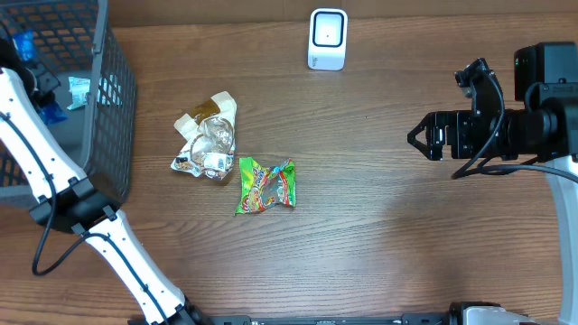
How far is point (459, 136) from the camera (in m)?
0.56
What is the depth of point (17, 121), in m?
0.55
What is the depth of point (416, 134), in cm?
61.5
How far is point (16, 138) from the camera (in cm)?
55.3
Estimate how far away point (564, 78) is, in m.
0.46
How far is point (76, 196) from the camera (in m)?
0.63
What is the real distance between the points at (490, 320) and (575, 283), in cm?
21.6
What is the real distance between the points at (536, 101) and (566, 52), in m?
0.06
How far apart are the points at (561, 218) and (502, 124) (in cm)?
14.7
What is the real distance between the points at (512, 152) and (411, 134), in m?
0.15
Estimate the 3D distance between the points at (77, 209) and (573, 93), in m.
0.68
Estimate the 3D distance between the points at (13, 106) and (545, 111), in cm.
64.4
